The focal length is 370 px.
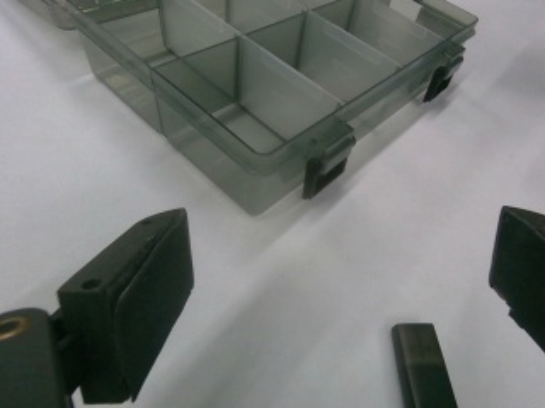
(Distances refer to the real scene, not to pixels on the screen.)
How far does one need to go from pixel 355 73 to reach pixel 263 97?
5.4cm

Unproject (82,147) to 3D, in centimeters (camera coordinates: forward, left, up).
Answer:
(17.8, 8.7, 2.6)

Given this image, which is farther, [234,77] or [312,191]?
[234,77]

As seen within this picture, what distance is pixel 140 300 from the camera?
68mm

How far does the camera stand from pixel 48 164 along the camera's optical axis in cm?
17.0

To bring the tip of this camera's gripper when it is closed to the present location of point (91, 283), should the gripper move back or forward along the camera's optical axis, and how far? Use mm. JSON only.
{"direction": "back", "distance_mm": 50}

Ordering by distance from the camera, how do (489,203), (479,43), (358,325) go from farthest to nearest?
(479,43)
(489,203)
(358,325)

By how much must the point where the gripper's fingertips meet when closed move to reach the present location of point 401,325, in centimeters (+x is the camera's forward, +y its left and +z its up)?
(2.3, -2.9, -3.8)

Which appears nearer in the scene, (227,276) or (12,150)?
(227,276)

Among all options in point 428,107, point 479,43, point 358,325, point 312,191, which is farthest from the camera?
point 479,43

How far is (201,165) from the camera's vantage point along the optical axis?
6.72 inches

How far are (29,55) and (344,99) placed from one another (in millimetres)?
175

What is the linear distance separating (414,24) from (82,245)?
8.16 inches

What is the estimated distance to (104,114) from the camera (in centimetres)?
19.2

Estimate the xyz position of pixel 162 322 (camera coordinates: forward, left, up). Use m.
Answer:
(0.075, 0.022, -0.024)

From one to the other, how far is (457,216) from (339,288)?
78 millimetres

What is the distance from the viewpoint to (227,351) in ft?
0.431

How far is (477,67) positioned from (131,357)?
307 mm

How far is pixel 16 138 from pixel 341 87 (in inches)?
6.44

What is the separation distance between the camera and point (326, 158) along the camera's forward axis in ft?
0.498

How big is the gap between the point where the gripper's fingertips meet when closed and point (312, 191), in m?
0.053

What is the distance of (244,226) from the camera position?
0.533ft

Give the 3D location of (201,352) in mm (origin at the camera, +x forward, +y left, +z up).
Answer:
(130, 24, -52)

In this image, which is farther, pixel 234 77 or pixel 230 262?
pixel 234 77

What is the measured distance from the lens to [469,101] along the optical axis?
0.799 ft

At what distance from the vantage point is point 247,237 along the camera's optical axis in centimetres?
16.0

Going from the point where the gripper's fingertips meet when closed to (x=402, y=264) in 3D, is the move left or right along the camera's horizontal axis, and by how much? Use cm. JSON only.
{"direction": "right", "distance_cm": 3.8}
